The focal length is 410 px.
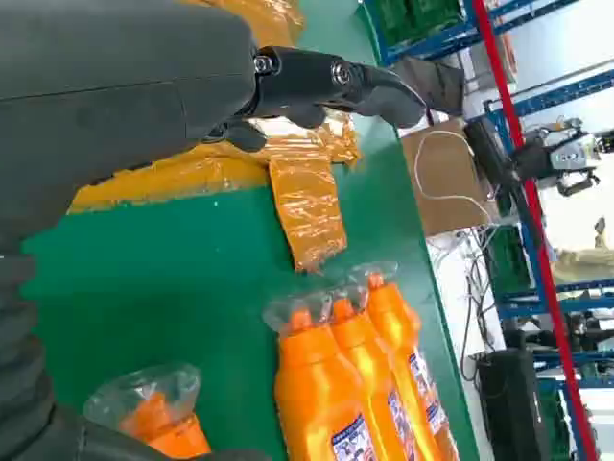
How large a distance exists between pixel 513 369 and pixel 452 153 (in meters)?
0.512

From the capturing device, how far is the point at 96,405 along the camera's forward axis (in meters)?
0.241

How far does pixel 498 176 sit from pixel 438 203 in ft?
0.396

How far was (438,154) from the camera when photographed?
30.43 inches

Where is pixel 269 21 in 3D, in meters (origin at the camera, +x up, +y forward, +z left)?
(0.253, 0.498, 0.046)

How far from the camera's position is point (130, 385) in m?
0.255

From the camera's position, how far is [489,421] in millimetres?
876

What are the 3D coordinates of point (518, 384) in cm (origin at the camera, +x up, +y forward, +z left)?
(-34.1, 88.9, -46.8)

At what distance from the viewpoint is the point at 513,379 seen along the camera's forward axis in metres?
0.891

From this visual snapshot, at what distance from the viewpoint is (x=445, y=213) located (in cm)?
77.3

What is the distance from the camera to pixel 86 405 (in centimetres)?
24.3

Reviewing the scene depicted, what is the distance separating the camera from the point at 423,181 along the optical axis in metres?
0.785

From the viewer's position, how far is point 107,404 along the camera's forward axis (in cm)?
24.1

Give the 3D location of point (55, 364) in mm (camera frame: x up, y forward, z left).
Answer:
(-78, 239, 146)
